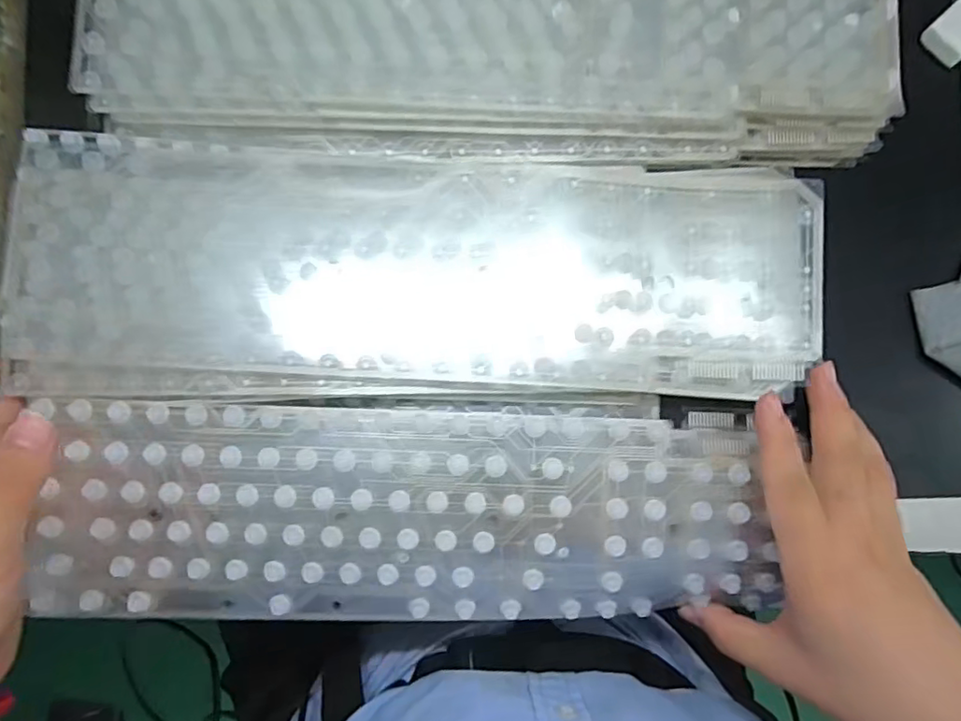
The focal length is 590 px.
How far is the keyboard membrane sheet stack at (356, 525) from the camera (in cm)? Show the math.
Edges: (36, 516), (770, 535)
Physical size ~ 38.0 cm
Size in pixels = sqrt((770 - 36)**2 + (535 - 516)**2) = 734 px
Depth = focal length * physical size / size in pixels = 590 * 38.0 / 734 = 30.5 cm
